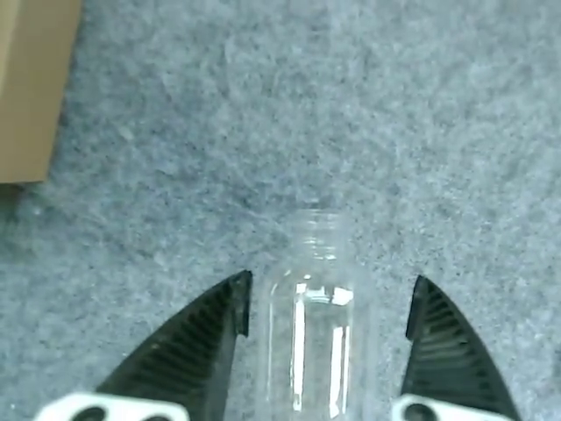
Under 40 cm from the camera, point column 333, row 196? yep
How far off is point column 351, row 155 from whoever took this picture? ~15 cm
How far away from the viewer does point column 71, row 33 sit? ~13 cm
